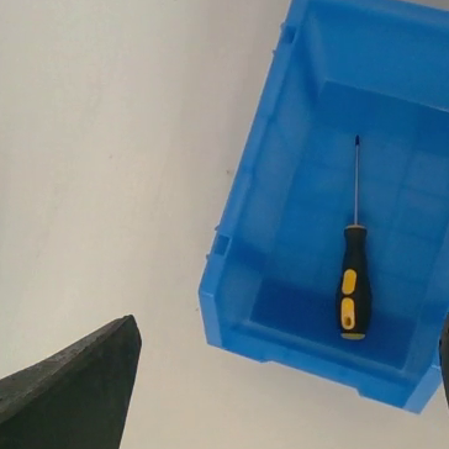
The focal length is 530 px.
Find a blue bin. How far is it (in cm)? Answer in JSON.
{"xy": [399, 73], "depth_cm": 38.2}
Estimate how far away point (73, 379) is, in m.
0.10
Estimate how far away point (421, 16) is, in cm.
31.1
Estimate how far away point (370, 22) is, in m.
0.33
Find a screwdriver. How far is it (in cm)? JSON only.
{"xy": [355, 289], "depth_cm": 39.5}
